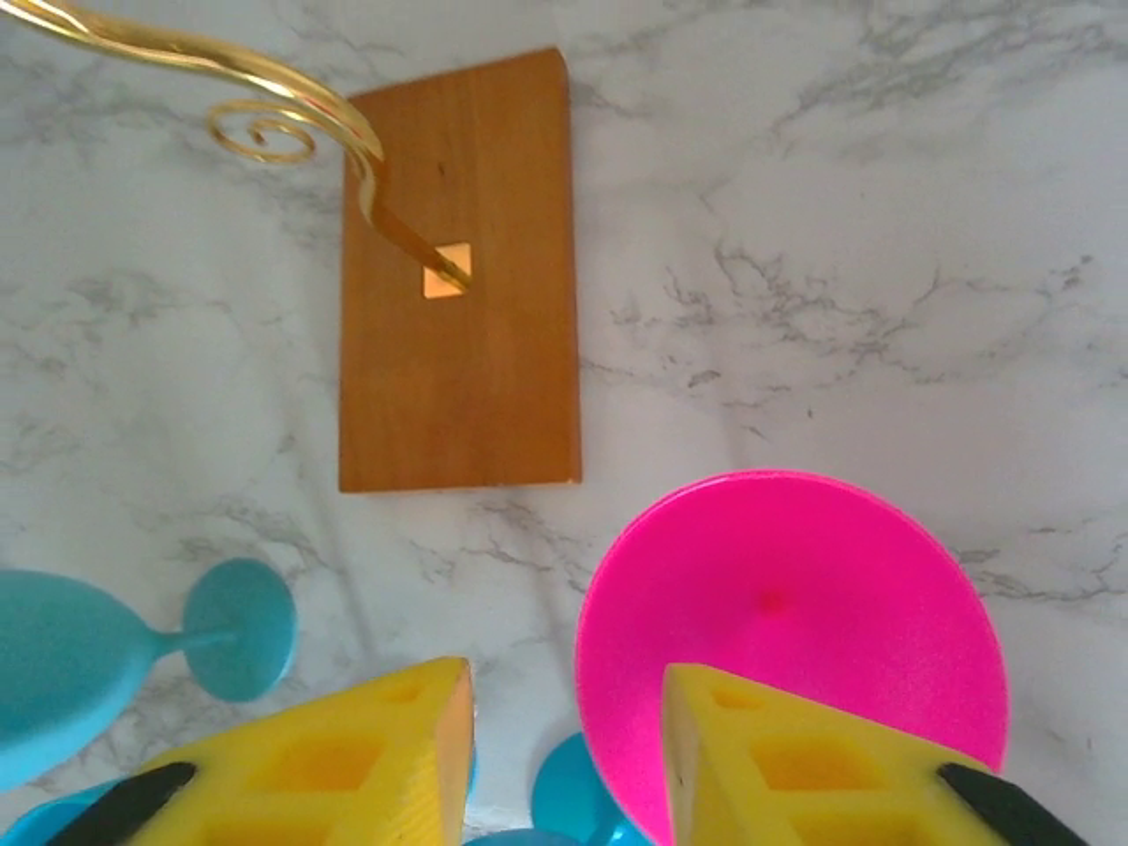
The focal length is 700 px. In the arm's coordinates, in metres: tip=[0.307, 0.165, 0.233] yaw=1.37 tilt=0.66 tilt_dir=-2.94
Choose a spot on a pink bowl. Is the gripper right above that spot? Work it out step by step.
Pink bowl: at (794, 615)
Where the gripper would land: (648, 643)
Offset right in the picture ≈ 0.030 m
Offset up in the picture ≈ 0.006 m
Picture right, in the arm's axes = (cos(yaw), sin(yaw)) = (cos(1.37), sin(1.37)) = (0.199, 0.980)
Picture up, in the arm's axes = (-sin(yaw), cos(yaw)) = (-0.980, 0.199)
Move = offset right * picture right + offset up * picture up = 0.030 * (0.199, 0.980) + 0.006 * (-0.980, 0.199) = (0.000, 0.031) m
Target = tip + move = (0.307, 0.165) + (0.000, 0.031) = (0.307, 0.196) m
Distance to move = sqrt(0.000^2 + 0.031^2) = 0.031 m
Lined up (within 0.02 m)? 0.031 >= 0.02, so no
